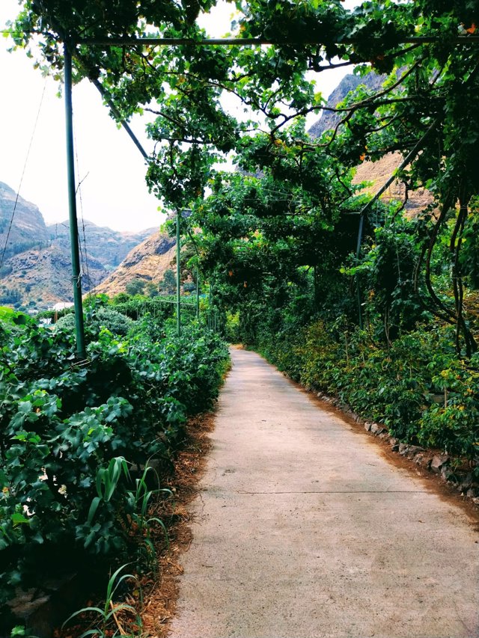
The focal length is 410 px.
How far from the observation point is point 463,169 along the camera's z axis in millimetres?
3475

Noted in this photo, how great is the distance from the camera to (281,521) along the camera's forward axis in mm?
2969

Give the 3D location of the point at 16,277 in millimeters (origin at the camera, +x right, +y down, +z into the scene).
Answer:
(-3172, -586, 5820)

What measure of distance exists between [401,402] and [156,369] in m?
2.90

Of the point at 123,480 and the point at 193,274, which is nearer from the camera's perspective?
the point at 123,480

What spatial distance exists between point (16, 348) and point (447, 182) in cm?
375

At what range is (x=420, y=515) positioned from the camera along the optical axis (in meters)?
3.06

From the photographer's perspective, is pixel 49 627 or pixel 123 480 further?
pixel 123 480

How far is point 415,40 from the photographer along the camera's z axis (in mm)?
2861

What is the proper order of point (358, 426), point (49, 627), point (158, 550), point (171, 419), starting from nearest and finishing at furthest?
1. point (49, 627)
2. point (158, 550)
3. point (171, 419)
4. point (358, 426)

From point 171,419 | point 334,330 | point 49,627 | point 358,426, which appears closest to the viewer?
point 49,627

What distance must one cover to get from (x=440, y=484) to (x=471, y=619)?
1850 millimetres

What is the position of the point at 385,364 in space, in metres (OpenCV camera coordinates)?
(1.90, 0.60, 5.34)

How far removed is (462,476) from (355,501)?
1.00m

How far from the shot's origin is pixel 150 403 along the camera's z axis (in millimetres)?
3209

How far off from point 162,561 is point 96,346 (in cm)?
139

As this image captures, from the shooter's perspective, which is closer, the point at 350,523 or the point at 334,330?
the point at 350,523

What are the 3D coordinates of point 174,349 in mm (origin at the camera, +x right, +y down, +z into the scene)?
(-784, 372, 4949)

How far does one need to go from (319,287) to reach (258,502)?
8845 millimetres

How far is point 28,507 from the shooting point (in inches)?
66.5

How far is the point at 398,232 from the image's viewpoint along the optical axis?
6383 millimetres

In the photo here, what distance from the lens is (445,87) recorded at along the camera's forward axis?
385cm

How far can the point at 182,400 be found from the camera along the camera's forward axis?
460 centimetres
